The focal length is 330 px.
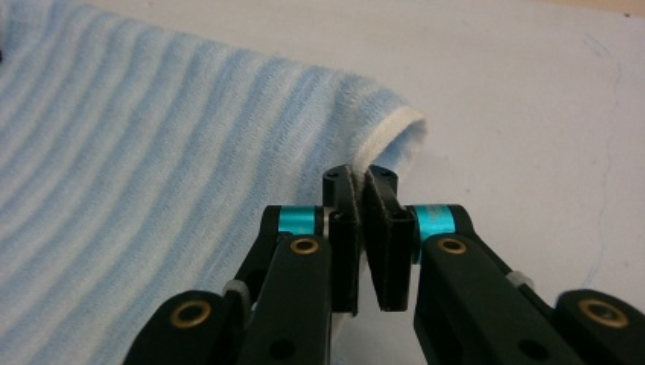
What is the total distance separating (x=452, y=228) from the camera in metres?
0.077

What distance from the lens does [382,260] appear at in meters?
0.078

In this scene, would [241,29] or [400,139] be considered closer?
[400,139]

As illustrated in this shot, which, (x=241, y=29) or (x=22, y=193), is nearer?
(x=22, y=193)

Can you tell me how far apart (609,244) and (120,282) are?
0.182 metres

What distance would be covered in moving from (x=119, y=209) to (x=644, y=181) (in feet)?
0.691

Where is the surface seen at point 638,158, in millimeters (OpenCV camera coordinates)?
(131, -10, 136)

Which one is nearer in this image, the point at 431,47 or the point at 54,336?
the point at 54,336

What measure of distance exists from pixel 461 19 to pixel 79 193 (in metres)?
0.229

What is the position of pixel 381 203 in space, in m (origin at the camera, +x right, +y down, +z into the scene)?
(0.015, 0.005, 0.082)

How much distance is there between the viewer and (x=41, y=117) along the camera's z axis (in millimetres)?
185

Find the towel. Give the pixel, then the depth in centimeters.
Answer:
[152,152], 14.2 centimeters

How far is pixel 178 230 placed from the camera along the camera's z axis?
114mm

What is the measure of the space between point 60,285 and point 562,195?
0.202 metres

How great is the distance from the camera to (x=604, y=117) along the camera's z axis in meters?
0.149

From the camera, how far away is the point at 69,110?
0.176 m

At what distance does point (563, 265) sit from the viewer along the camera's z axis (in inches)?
4.55

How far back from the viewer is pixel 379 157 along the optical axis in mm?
119
